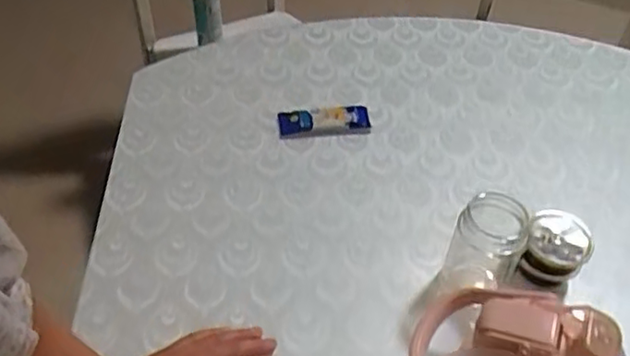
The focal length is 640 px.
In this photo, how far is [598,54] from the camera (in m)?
0.924

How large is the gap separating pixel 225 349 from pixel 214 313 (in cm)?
6.9

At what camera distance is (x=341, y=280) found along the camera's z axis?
2.293ft

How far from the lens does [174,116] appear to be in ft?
2.831

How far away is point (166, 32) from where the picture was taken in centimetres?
150.1

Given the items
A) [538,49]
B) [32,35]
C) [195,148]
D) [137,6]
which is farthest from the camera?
[32,35]

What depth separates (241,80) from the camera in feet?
3.028

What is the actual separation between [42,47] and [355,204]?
1.245 m

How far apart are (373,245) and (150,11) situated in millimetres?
999

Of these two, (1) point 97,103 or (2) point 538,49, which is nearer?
(2) point 538,49

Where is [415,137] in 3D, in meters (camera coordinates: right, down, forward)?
(0.134, -0.054, 0.861)

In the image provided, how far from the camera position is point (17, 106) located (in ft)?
5.712

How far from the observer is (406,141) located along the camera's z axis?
0.857m

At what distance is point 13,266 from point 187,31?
44.28 inches

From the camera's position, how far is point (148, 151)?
82.5cm

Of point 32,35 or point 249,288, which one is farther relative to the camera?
point 32,35

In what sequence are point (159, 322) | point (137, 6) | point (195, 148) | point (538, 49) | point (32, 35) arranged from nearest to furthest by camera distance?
point (159, 322), point (195, 148), point (538, 49), point (137, 6), point (32, 35)

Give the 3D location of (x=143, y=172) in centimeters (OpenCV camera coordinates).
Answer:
(-21.4, -0.7, 80.1)

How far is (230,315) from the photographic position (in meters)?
0.656

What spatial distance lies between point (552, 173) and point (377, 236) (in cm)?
24.9

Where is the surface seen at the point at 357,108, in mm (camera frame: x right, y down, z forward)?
(58, -93, 865)

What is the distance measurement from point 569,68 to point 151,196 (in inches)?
23.75
